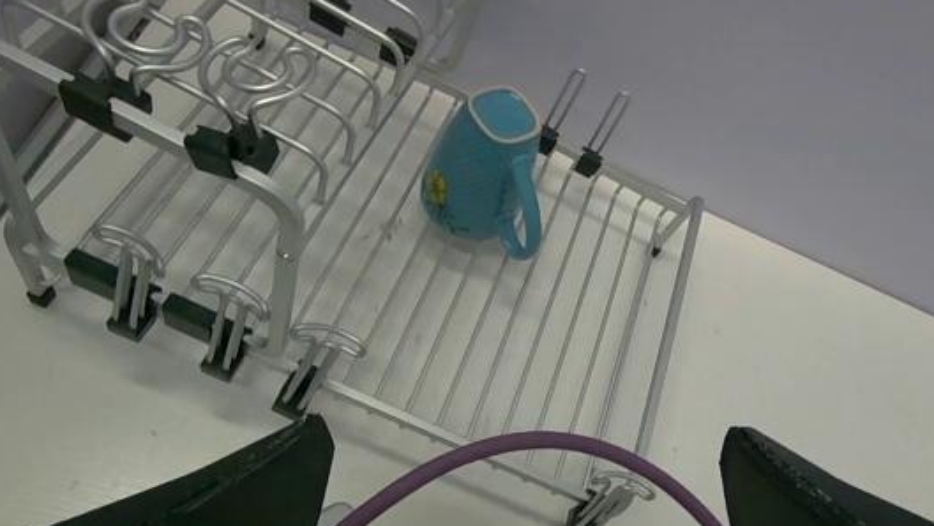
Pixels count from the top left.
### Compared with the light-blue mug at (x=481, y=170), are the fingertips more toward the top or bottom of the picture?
bottom

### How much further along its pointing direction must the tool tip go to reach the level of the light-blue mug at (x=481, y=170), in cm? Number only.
33.6

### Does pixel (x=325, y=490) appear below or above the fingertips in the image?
below

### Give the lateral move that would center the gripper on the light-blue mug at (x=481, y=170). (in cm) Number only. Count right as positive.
-4.9

